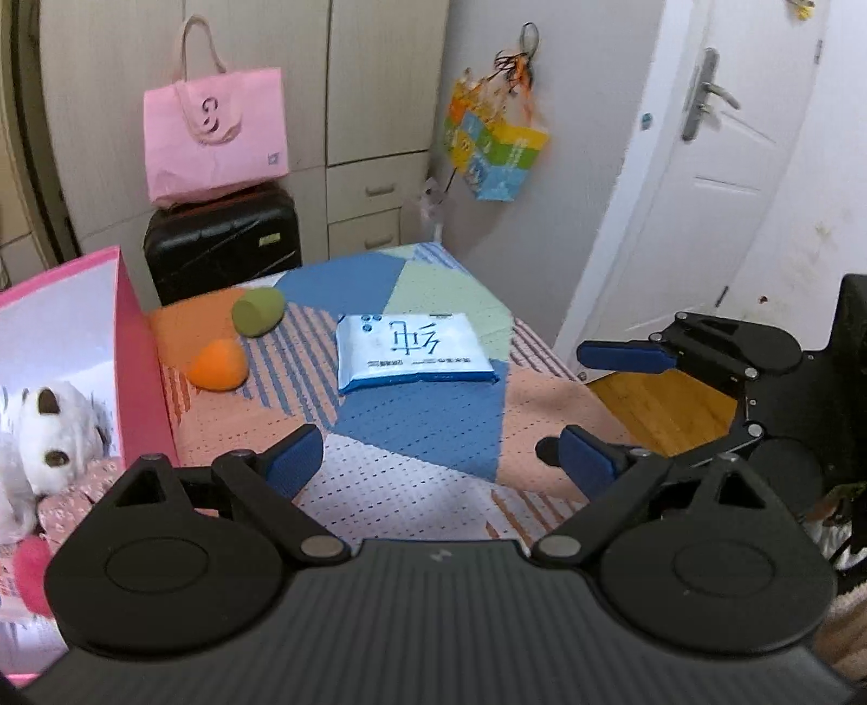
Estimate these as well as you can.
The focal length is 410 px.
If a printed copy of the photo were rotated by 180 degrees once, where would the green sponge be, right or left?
right

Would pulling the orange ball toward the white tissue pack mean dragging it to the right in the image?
yes

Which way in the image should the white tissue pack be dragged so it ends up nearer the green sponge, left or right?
left

